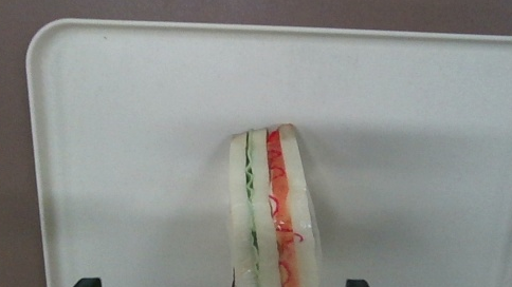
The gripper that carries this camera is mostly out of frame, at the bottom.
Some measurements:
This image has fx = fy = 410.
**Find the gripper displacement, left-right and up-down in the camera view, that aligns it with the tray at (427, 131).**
138 mm right, then 45 mm up

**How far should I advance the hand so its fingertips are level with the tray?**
roughly 145 mm

